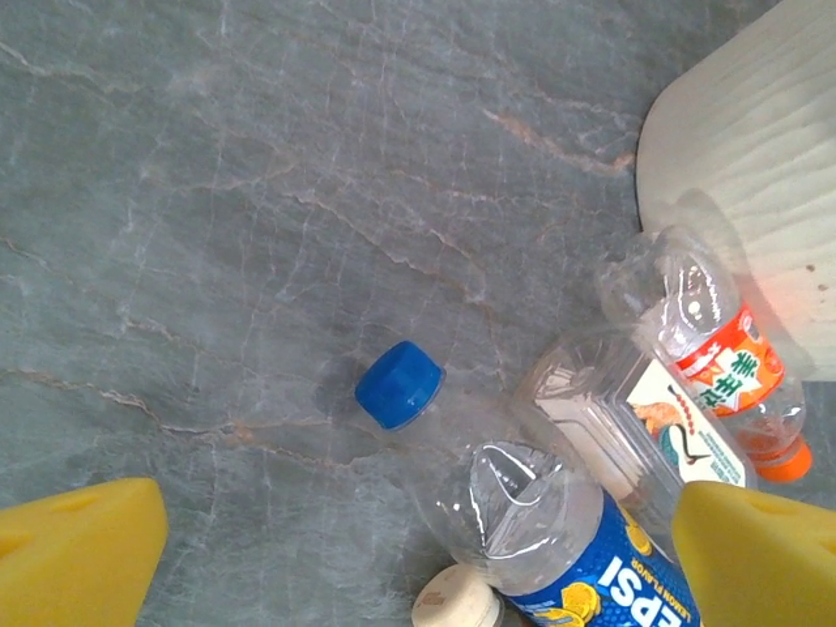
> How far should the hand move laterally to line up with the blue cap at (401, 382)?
Best guess: 0.006 m to the left.
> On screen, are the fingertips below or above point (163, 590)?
The fingertips appear above point (163, 590) in the photo.
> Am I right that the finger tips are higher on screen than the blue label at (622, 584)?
Yes.
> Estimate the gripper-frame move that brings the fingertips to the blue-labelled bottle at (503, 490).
Measured from the fingertips in the gripper frame, the blue-labelled bottle at (503, 490) lies 0.030 m to the right, 0.062 m down and 0.067 m forward.
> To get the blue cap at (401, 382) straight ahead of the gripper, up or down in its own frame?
For pointing at the blue cap at (401, 382), the required vertical shift in the tool frame is down.
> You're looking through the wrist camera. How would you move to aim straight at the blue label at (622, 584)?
0.075 m to the right and 0.098 m down to line up with the blue label at (622, 584).
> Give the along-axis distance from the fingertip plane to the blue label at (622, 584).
Approx. 0.057 m.
